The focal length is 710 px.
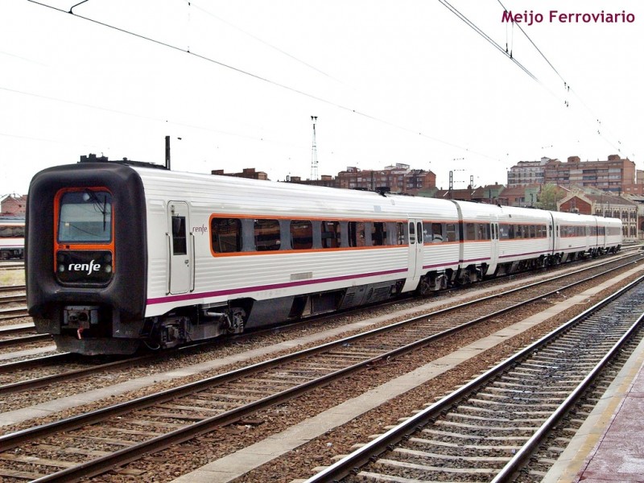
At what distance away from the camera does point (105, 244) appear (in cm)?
1145

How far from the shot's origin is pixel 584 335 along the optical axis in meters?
15.4

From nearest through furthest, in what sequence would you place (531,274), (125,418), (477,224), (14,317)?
1. (125,418)
2. (14,317)
3. (477,224)
4. (531,274)

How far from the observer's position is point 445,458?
23.2 ft

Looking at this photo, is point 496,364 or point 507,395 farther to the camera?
point 496,364

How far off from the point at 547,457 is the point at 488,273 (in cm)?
2280

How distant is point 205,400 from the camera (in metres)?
9.38

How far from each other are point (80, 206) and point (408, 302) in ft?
41.1

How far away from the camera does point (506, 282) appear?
29578 millimetres

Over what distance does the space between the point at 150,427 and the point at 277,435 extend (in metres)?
1.49

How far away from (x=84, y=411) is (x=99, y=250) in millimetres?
3413

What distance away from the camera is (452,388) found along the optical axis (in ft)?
33.2

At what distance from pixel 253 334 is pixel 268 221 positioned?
2.42 metres

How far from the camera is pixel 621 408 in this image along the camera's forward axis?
8102 mm

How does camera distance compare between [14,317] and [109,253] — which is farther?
[14,317]

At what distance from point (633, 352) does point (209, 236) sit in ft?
25.7

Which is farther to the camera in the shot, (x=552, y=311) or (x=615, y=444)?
(x=552, y=311)

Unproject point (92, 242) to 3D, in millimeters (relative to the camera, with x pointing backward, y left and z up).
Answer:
(-11547, 3748, -20)

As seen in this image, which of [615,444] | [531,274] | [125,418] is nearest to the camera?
[615,444]

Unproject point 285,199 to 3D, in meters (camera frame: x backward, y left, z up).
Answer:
(-15.14, 0.78, 0.90)

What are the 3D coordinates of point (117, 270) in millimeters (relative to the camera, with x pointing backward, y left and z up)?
(-11211, 3231, -465)

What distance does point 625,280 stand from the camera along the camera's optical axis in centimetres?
3106

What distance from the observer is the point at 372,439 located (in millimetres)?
7625
